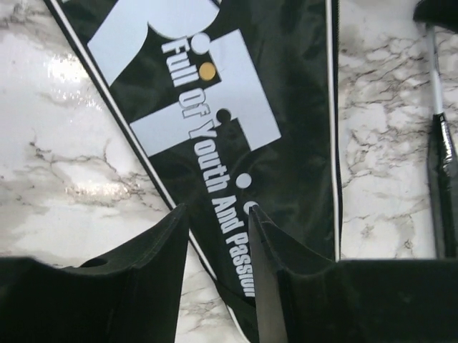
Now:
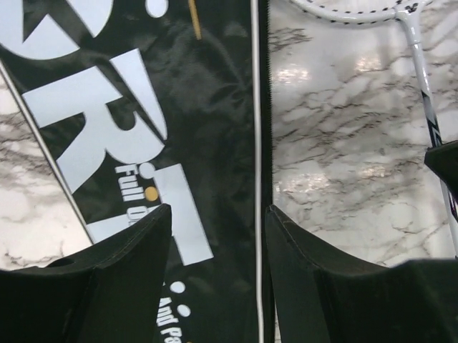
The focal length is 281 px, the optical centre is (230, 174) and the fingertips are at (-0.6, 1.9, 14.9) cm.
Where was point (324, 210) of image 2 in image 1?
[377, 155]
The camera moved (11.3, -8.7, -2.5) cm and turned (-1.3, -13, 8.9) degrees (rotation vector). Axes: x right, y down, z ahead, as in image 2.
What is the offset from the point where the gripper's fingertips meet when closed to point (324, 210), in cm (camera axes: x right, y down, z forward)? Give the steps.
Match in image 1: (377, 155)
Lens distortion: small
Without the rotation = (377, 155) rotated by (1.3, 13, -8.9) degrees = (465, 113)
Disparity in x = 465 - 324 = 141 px
Pixels from centre = 465 - 230 = 235 px
Depth = (focal length * move right - pixels from centre * move ahead) / disparity = (281 * 11.3 - 235 * (-2.5)) / 141 = (3175.3 - (-587.5)) / 141 = 3762.8 / 141 = 26.7 cm
Right of the camera = (x - centre x) * depth / focal length = (324 - 230) * 26.7 / 281 = 8.9 cm
Down from the camera = (y - centre y) * depth / focal length = (210 - 174) * 26.7 / 281 = 3.4 cm
Offset = (right, down, depth) - fingertips = (8.9, 3.4, 26.7) - (-0.6, 1.9, 14.9) = (9.5, 1.5, 11.8) cm
Is that point where the fingertips would close? no
